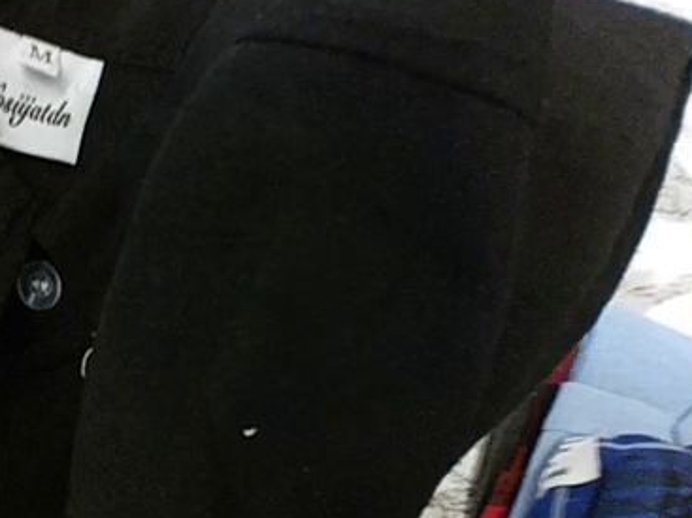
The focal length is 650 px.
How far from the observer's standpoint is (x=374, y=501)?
0.249ft

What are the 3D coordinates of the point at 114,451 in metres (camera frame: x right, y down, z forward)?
(-0.033, 0.028, 0.086)

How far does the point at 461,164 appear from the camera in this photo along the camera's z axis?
7.8 centimetres

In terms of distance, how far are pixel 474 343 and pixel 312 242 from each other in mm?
24

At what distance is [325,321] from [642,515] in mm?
172

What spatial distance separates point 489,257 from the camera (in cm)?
7.8

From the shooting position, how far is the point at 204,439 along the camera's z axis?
0.084 metres

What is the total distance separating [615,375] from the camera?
1.019 ft

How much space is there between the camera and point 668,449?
0.212 m

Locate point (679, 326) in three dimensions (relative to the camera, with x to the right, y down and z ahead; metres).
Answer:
(0.182, 0.037, 0.321)

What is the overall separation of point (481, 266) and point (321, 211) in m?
0.021

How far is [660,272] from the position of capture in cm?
33.2

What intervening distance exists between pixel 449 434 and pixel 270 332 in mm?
26

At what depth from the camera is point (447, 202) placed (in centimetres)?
7.8

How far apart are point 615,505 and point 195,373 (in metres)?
0.173

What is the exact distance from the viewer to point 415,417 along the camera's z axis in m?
0.077

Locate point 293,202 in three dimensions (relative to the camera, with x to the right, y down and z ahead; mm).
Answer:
(-7, -7, 83)

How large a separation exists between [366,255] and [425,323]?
11 mm
